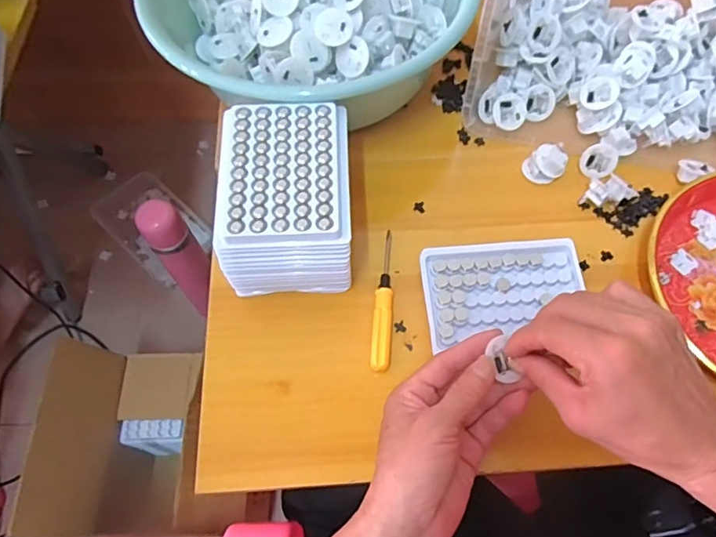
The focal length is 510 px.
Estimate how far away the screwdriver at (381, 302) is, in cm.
42.7
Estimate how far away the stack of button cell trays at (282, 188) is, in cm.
41.7
